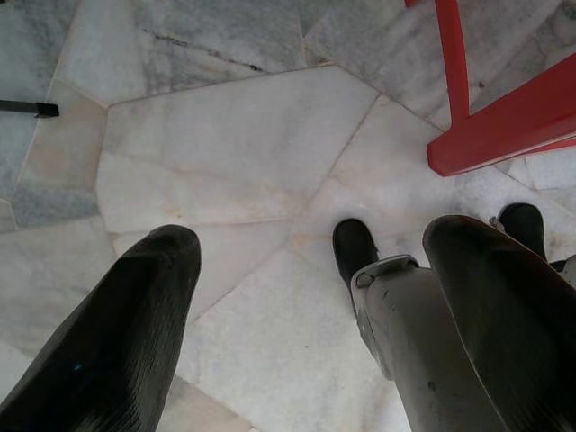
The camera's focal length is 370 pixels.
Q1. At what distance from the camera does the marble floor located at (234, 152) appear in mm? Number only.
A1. 636

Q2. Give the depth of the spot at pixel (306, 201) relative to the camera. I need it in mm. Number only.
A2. 634

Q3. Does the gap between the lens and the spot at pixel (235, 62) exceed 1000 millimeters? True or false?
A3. False.

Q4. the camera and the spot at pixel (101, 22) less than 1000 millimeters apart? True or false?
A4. True.

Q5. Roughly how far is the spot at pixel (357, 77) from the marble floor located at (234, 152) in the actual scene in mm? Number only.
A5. 246

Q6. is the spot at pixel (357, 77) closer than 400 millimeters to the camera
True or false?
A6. False.

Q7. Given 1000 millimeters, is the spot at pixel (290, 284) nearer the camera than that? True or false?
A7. True.

